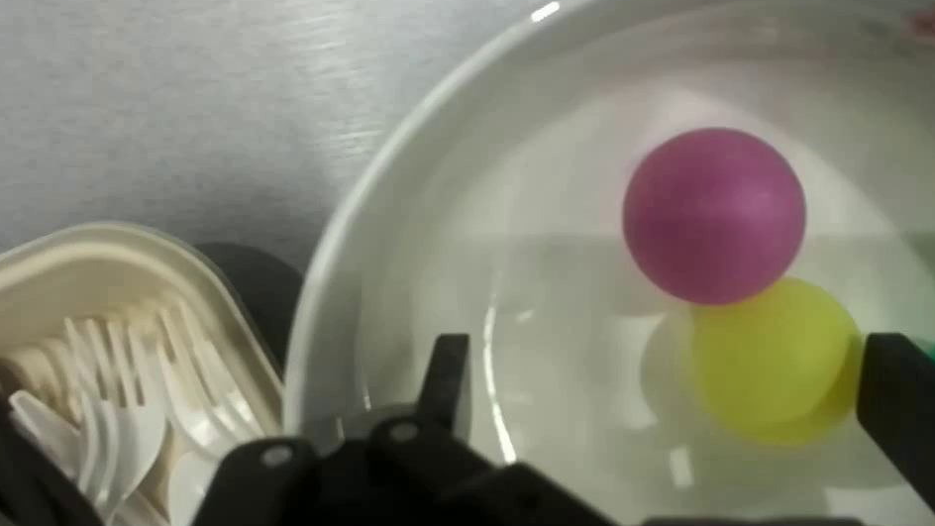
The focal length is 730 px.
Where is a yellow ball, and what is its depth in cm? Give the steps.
Pixel: (778, 343)
Endpoints: (699, 392), (861, 338)
Size in the image = √((861 - 699)² + (392 - 338)²) = 171 px
True size ≈ 3.7 cm
Distance from the camera = focal length × true size / size in the image = 730 × 3.7 / 171 = 15.8 cm
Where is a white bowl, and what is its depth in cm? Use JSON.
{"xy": [927, 67], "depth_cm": 14.2}
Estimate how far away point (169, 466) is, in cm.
20.9
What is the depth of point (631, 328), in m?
0.19
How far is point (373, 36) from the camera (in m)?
0.18
